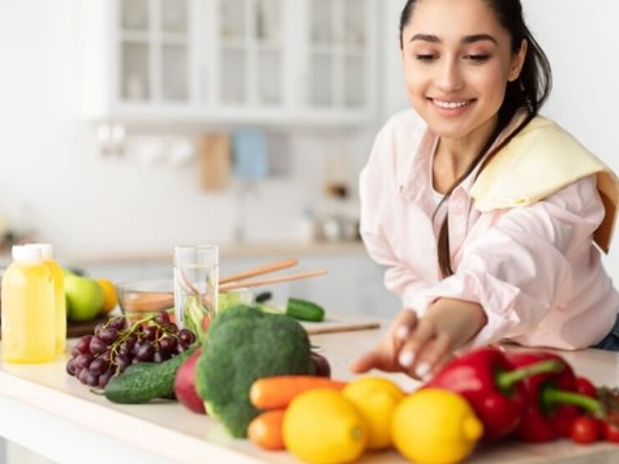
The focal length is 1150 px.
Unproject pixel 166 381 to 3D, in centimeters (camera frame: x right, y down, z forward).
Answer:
(-18, 19, 146)

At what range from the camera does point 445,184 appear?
2039 mm

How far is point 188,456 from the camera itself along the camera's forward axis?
1.28 m

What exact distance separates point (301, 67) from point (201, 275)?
4.08 m

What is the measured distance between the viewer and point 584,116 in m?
5.02

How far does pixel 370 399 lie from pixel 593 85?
4.03 m

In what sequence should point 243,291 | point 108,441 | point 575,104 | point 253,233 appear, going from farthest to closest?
point 253,233 > point 575,104 > point 243,291 > point 108,441

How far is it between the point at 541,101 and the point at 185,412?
890 millimetres

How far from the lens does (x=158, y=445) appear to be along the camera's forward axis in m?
1.34

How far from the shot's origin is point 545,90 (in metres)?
1.95

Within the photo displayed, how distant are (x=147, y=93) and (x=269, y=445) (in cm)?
429

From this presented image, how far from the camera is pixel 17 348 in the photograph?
182cm

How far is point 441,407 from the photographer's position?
1.13 m

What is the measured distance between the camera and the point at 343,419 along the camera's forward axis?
1.12 metres

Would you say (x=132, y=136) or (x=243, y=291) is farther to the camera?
(x=132, y=136)

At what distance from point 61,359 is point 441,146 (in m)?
0.76

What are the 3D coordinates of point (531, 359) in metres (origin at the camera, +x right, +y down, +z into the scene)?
(0.24, 0.14, 1.25)

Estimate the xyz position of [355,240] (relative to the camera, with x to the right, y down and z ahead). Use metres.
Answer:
(0.24, 0.04, 5.97)

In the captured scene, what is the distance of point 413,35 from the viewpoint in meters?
1.77

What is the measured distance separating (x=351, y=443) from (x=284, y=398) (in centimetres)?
15

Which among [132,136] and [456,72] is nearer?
[456,72]

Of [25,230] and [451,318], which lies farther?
[25,230]

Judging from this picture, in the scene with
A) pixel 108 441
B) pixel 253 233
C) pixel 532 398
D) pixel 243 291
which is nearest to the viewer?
pixel 532 398
